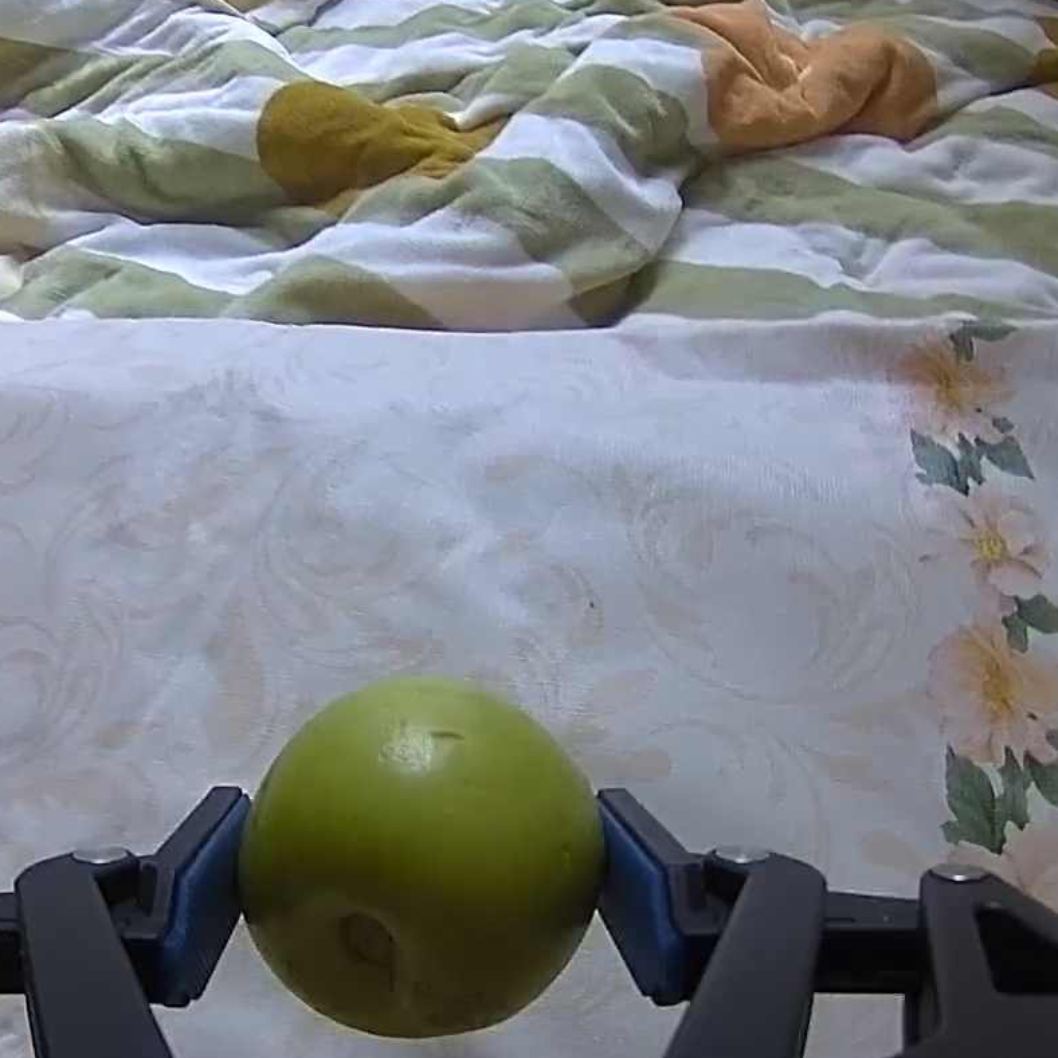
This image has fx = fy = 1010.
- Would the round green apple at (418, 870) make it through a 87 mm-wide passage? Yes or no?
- Yes
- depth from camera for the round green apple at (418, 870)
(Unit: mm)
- 103 mm
